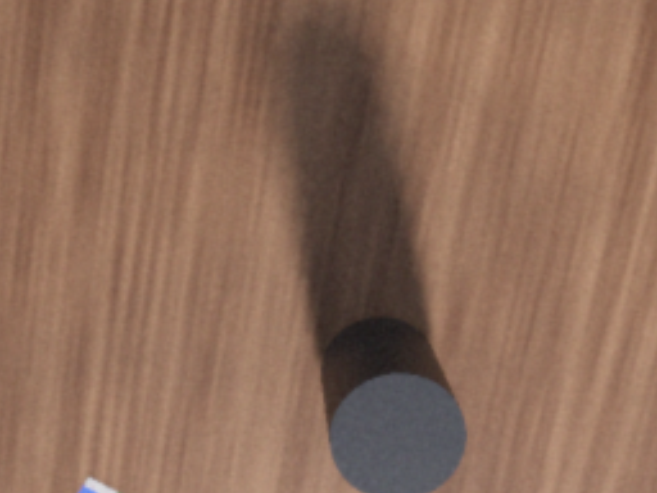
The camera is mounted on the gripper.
Query: Would you say the cylinder at [391, 412] sits under 0.1 metres away from the camera?
Result: nope
Query: Would you say the spot at pixel [594, 52] sits under 0.13 metres away from the camera?
Result: nope
Query: Would you say the spot at pixel [204, 6] sits under 0.4 metres away from the camera?
Result: yep
Query: Would you say the spot at pixel [432, 286] sits under 0.6 metres away from the camera?
Result: yep
